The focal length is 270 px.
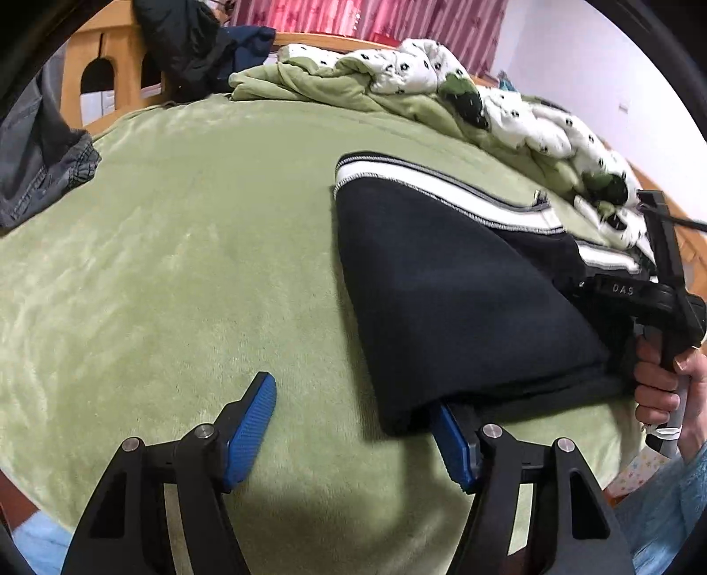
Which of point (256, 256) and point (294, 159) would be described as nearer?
point (256, 256)

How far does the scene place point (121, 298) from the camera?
12.3 cm

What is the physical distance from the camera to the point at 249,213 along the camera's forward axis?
0.199m

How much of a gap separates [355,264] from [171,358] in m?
0.110

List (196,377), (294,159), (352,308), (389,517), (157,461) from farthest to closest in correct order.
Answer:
(294,159), (352,308), (196,377), (389,517), (157,461)

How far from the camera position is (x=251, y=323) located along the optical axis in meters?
0.136

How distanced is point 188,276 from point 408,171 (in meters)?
0.189

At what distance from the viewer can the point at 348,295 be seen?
0.163m

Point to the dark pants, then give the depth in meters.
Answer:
(459,304), 0.117 meters

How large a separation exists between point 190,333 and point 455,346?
0.415ft

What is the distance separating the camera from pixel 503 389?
10.1 cm

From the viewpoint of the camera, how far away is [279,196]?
223mm

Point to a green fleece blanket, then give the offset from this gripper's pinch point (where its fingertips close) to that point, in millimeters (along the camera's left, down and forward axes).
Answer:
(185, 274), offset (101, -56, 15)

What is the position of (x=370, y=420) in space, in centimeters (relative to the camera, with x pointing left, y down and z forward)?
(-1.0, 5.1, 11.7)

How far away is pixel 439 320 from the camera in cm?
11.1

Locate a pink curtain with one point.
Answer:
(366,17)

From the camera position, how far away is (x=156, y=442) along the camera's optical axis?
0.278ft

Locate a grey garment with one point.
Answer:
(39, 163)

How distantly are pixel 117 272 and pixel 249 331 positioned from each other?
0.113 m

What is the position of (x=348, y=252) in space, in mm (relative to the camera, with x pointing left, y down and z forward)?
(1, -33, 158)

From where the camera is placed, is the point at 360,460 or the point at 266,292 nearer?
the point at 360,460
